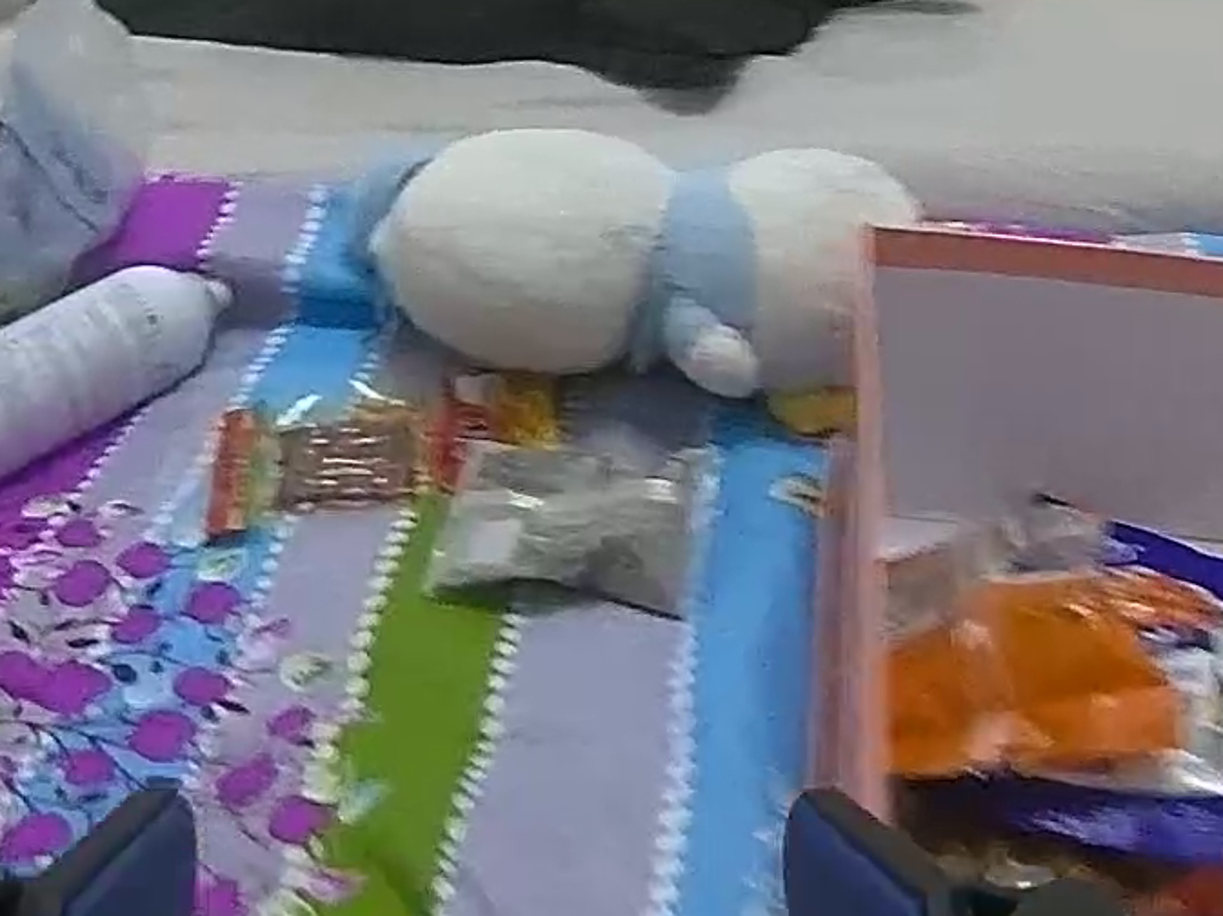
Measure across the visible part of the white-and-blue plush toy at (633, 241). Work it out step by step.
True size ~ 8.9 cm
Opposite edges: (624, 361), (641, 149)
Size in the image = sqrt((641 - 624)**2 + (361 - 149)**2) = 213 px
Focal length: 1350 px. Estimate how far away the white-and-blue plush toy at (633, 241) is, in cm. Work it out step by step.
Distance = focal length * true size / size in the image = 1350 * 8.9 / 213 = 56.4 cm
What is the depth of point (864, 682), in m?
0.23
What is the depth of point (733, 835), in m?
0.36
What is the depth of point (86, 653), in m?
0.45
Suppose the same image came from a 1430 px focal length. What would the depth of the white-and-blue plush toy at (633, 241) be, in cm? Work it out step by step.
Distance = focal length * true size / size in the image = 1430 * 8.9 / 213 = 59.8 cm
